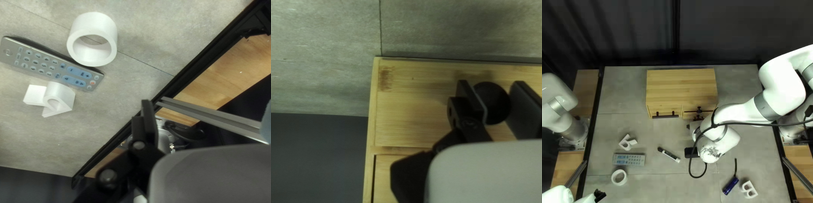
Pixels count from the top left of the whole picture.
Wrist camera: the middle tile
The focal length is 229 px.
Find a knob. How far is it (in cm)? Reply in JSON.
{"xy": [493, 102], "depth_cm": 15.5}
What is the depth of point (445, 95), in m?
0.184
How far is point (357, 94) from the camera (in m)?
0.345
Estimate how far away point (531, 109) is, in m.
0.128
